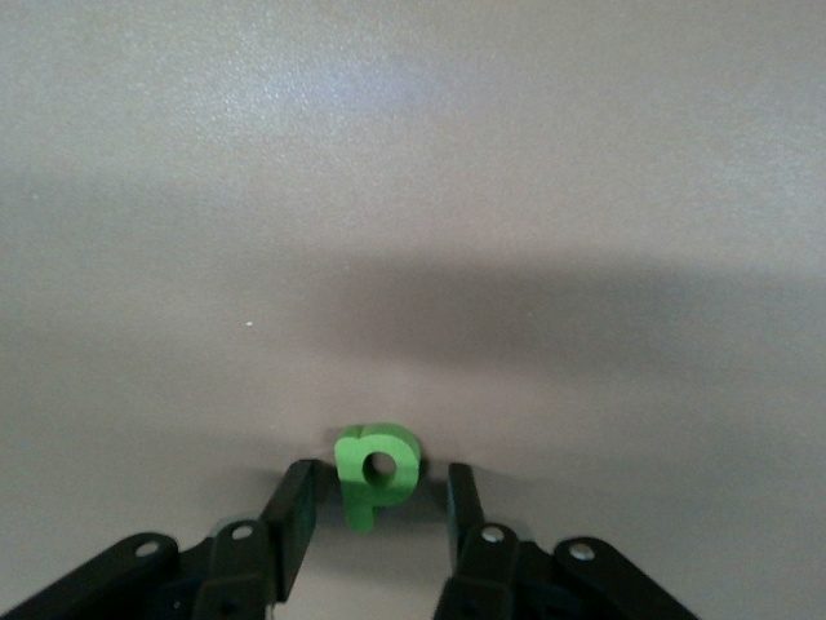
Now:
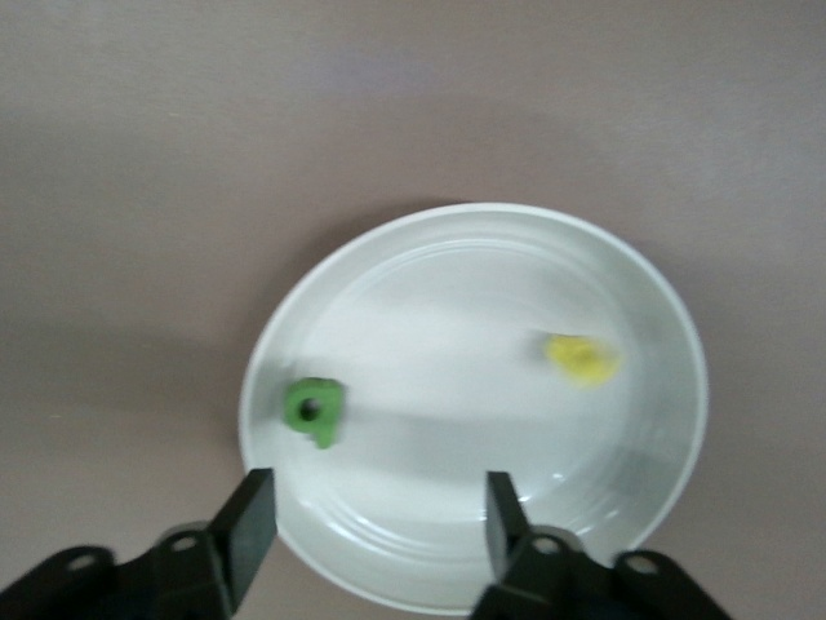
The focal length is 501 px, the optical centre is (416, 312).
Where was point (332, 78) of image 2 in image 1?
out of view
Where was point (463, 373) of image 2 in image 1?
out of view
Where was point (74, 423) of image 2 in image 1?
out of view
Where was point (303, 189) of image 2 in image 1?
out of view
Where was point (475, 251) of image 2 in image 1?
out of view
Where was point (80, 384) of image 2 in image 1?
[799, 590]
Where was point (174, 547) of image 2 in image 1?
on the gripper
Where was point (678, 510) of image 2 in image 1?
out of view
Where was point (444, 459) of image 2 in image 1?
out of view
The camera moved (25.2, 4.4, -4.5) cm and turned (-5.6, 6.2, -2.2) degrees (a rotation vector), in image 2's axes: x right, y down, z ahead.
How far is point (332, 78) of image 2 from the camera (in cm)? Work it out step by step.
Match in image 1: out of view, so can't triangulate
Depth by eye ≈ 19.0 cm
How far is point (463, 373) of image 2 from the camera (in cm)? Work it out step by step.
Match in image 1: out of view, so can't triangulate
Depth by eye ≈ 22.6 cm
